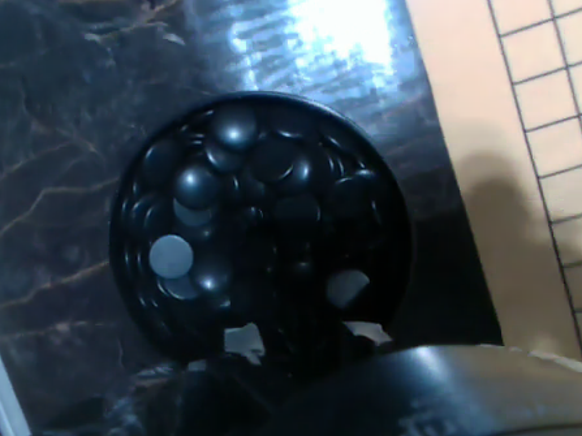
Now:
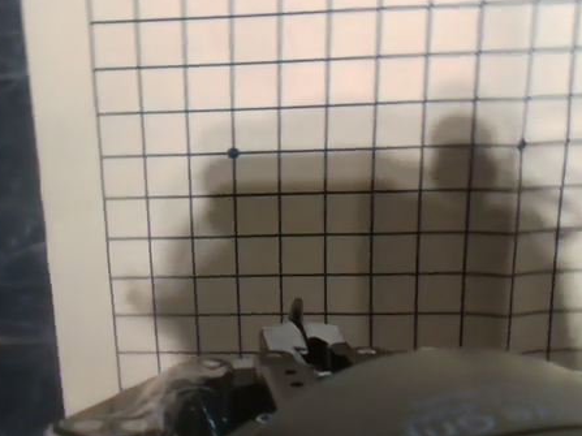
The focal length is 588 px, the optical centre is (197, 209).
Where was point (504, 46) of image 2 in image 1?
out of view
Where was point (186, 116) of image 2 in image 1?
out of view
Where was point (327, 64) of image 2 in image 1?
out of view
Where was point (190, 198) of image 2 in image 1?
out of view
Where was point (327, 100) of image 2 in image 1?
out of view
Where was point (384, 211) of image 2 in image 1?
out of view
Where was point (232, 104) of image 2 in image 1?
out of view
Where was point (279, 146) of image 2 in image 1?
out of view
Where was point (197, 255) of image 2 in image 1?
out of view
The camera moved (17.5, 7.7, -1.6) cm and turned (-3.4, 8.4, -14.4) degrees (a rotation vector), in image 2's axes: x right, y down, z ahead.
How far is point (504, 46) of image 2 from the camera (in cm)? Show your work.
In image 1: out of view, so can't triangulate
Depth by eye ≈ 28.4 cm
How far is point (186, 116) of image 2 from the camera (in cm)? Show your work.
In image 1: out of view, so can't triangulate
Depth by eye ≈ 30.6 cm
